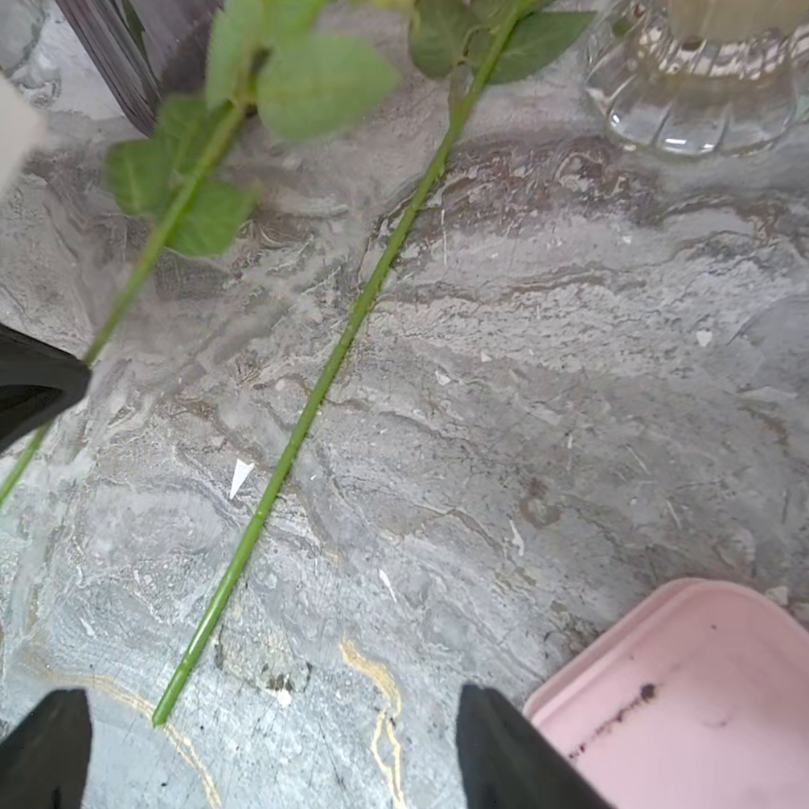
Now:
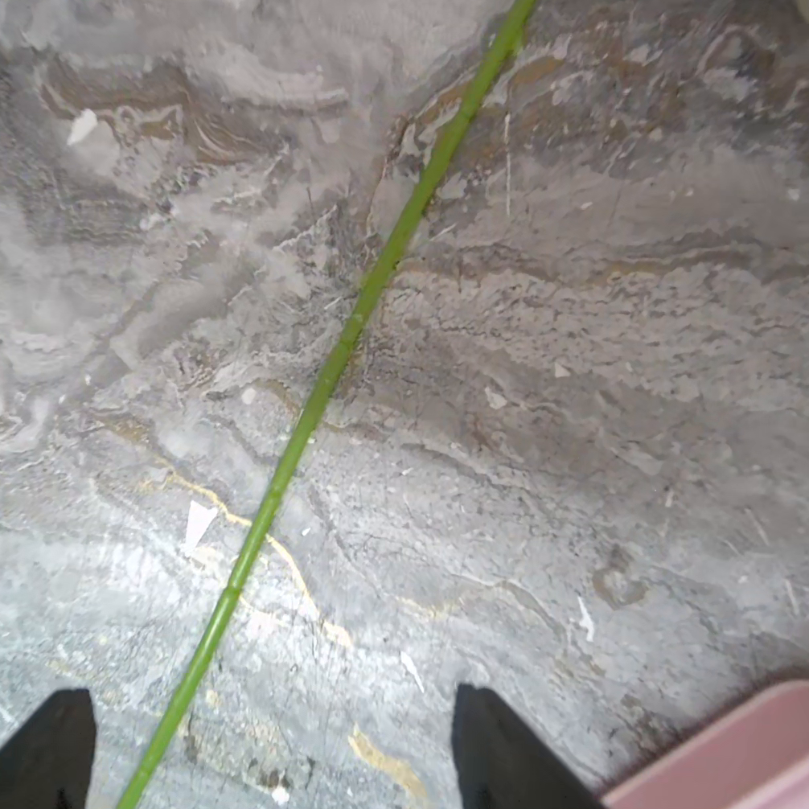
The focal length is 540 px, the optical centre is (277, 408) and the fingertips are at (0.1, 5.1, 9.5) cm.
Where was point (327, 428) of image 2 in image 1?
[329, 403]
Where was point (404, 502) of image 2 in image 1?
[381, 452]
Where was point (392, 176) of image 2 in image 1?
[374, 248]
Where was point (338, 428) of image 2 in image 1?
[337, 403]
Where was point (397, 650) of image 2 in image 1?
[376, 567]
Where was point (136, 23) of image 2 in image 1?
[232, 181]
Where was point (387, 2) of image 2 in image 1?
[372, 159]
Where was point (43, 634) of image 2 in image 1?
[125, 562]
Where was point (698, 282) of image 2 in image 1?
[571, 295]
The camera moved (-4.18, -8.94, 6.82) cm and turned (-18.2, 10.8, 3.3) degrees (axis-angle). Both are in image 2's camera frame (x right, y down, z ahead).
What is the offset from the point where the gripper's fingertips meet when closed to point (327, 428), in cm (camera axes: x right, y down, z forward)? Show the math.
Match in image 1: (329, 403)
Lens distortion: small
With the camera's turn undone = (329, 403) rotated by (18.2, -10.8, -3.3) degrees = (221, 224)
Parallax in y = 224 − 428 = -204 px
Pixels from centre = 224 − 408 = -184 px
Depth = (focal length × move down − pixels from centre × move ahead) ÷ parallax = (540 × (-8.94) − (-184) × 6.82) ÷ (-204) = (-4827.6 − (-1254.88)) ÷ (-204) = -3572.72 ÷ (-204) = 17.5 cm
Right of the camera = (x − centre x) × depth ÷ focal length = (327 − 277) × 17.5 ÷ 540 = 1.6 cm
Down from the camera = (y − centre y) × depth ÷ focal length = (428 − 408) × 17.5 ÷ 540 = 0.6 cm
From the fingertips = (right, down, depth) − fingertips = (1.6, 0.6, 17.5) − (0.1, 5.1, 9.5) = (1.5, -4.5, 8.0) cm
If I closed now, would that point be between the fingertips? no
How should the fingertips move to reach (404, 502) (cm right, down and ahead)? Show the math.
Match in image 1: (381, 452)
Lens distortion: small
With the camera's turn undone = (381, 452) rotated by (18.2, -10.8, -3.3) degrees = (276, 275)
Parallax in y = 275 − 502 = -227 px
Pixels from centre = 275 − 408 = -133 px
Depth = (focal length × move down − pixels from centre × move ahead) ÷ parallax = (540 × (-8.94) − (-133) × 6.82) ÷ (-227) = (-4827.6 − (-907.06)) ÷ (-227) = -3920.54 ÷ (-227) = 17.3 cm
Right of the camera ≈ 4.1 cm
Down from the camera ≈ 2.8 cm
From the fingertips = (right, down, depth) − fingertips = (4.1, 2.8, 17.3) − (0.1, 5.1, 9.5) = (4.0, -2.3, 7.8) cm
If I closed now, would that point be between the fingertips? no
